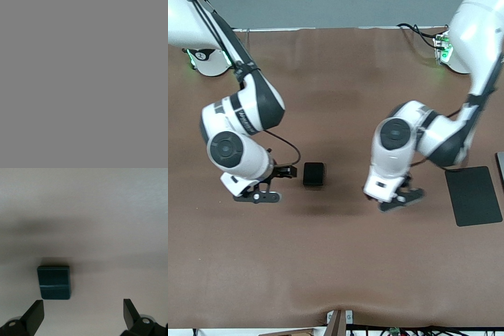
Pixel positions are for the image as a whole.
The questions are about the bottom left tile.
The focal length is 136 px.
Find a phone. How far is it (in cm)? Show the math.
Position in the image: (54, 282)
Endpoints: (39, 282), (70, 282)
Span in pixels = 70 − 39 = 31 px
Physical span ≈ 7.0 cm
Distance from the camera = focal length × physical span ÷ span in pixels = 136 × 7.0 ÷ 31 = 30.7 cm
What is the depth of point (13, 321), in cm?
10.7
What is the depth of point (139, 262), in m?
0.30
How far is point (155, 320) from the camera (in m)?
0.35
